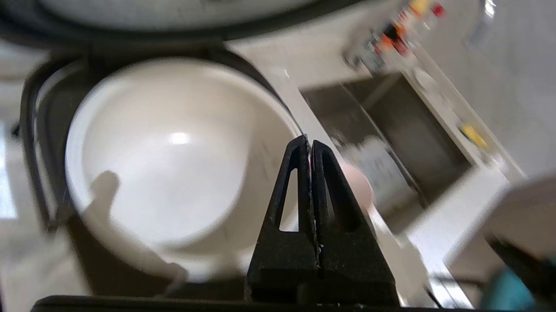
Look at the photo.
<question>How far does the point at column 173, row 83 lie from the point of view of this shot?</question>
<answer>34.8 cm.</answer>
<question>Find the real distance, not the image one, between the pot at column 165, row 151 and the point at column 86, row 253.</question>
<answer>15.7 cm.</answer>
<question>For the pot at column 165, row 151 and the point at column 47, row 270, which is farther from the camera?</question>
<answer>The pot at column 165, row 151.</answer>
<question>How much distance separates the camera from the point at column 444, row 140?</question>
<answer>94.1 cm.</answer>
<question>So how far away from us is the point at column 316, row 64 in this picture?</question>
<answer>80.9 cm.</answer>
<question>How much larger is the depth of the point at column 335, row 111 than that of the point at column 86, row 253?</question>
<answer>68.5 cm.</answer>
